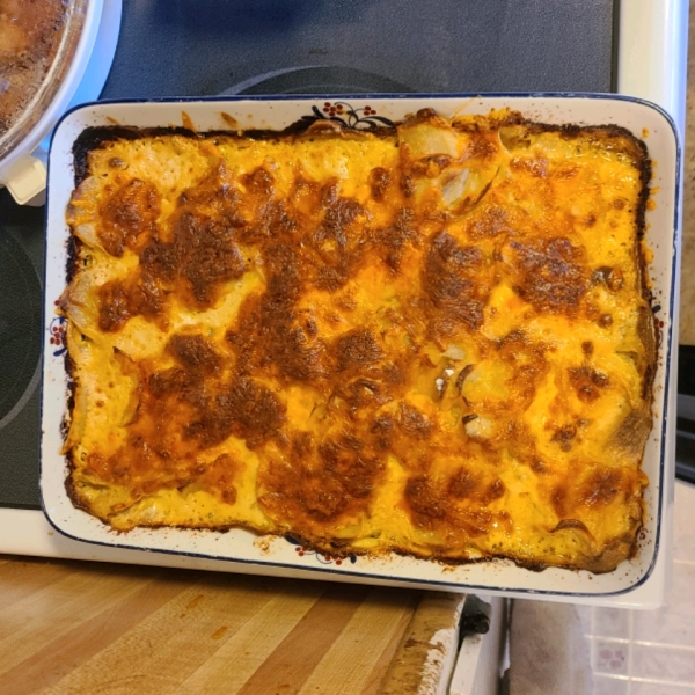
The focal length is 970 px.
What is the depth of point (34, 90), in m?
0.551
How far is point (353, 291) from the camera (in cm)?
54.2
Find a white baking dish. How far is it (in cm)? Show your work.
Position in the image: (356, 117)
Edges: (45, 339), (671, 335)
Size in pixels = √((671 - 45)² + (339 - 335)²) = 626 px
Actual size ≈ 35.0 cm
Distance from the camera = focal length · actual size / size in pixels = 970 · 35.0 / 626 = 54.2 cm
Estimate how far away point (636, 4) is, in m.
0.541
